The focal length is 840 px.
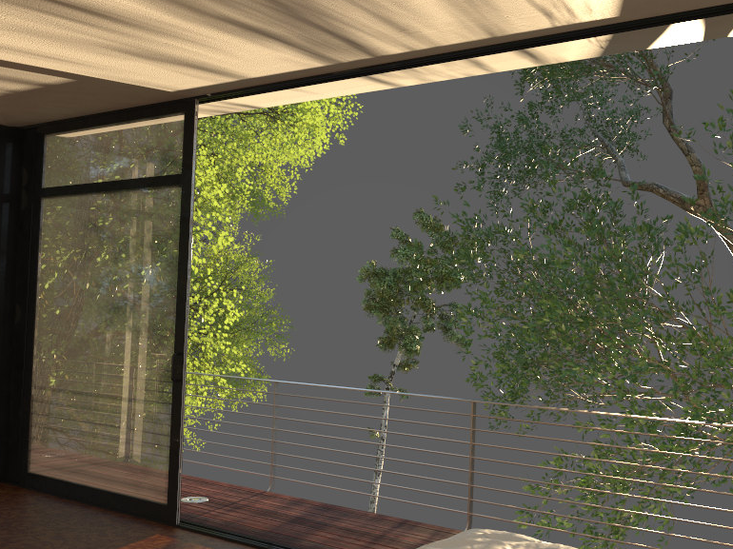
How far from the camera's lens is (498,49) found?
12.5ft

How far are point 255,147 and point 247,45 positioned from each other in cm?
828

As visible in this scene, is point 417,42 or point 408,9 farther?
point 417,42

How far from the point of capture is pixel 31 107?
17.4 feet

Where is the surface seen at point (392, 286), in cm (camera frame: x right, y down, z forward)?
(74, 35, 2341)

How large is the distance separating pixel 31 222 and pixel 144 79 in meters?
2.23

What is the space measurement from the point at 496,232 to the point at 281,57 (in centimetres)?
759

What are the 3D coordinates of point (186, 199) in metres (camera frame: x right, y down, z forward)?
(-1.04, -0.44, 5.08)

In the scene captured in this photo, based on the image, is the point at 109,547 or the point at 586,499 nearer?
the point at 109,547

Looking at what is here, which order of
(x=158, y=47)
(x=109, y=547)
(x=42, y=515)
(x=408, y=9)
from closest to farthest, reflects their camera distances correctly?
(x=408, y=9) → (x=158, y=47) → (x=109, y=547) → (x=42, y=515)

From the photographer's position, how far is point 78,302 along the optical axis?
5720 mm

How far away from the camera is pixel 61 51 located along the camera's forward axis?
3676mm

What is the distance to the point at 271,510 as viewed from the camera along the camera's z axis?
5.35 m

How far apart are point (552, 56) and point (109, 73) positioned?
216 cm

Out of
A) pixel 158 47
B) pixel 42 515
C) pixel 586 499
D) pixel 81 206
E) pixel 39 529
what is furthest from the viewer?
pixel 586 499

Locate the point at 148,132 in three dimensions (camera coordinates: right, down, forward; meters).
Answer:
(-1.32, -0.87, 5.36)

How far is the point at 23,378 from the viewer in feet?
20.1

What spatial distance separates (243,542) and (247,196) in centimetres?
1129

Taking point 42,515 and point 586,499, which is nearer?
point 42,515

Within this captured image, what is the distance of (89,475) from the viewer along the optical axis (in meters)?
5.53

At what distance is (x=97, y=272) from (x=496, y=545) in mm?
3913

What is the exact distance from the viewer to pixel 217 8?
118 inches

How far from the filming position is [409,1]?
295 centimetres
